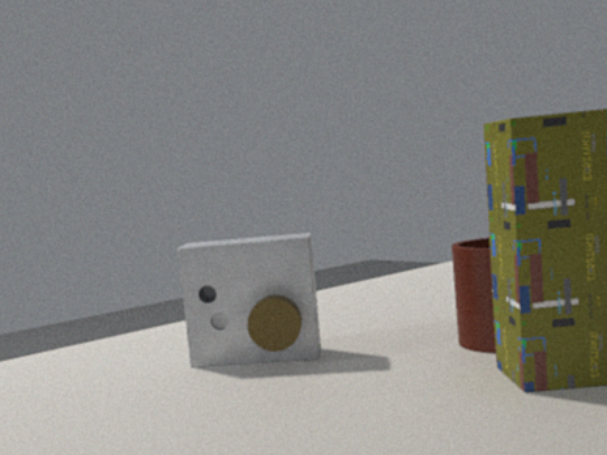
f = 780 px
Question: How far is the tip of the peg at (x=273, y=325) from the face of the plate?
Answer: 0.018 metres

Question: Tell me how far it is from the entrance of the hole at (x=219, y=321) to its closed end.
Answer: 0.006 metres

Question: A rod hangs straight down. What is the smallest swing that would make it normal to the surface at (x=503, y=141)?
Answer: 90°

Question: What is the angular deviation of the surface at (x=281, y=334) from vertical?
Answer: 0°

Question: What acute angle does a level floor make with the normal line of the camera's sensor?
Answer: 5°

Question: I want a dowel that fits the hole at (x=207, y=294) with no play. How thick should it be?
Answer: 0.015 metres

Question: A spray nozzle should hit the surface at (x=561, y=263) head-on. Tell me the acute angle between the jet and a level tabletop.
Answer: 0°

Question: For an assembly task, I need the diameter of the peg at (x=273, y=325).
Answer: 0.041 metres

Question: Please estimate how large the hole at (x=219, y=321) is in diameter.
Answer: 0.014 metres

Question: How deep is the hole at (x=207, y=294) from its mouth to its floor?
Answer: 0.024 metres

